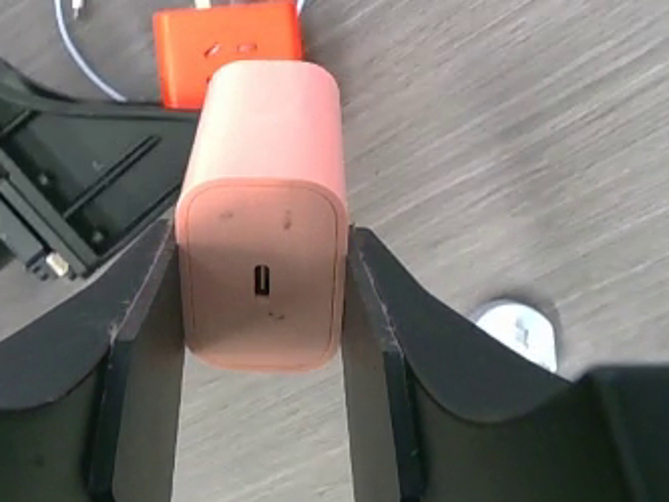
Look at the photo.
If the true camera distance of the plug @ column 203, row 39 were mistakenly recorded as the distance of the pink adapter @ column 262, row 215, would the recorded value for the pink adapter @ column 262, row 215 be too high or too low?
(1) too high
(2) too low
(1)
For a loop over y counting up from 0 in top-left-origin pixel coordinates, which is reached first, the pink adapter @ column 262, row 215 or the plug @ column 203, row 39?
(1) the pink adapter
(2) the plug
(2)
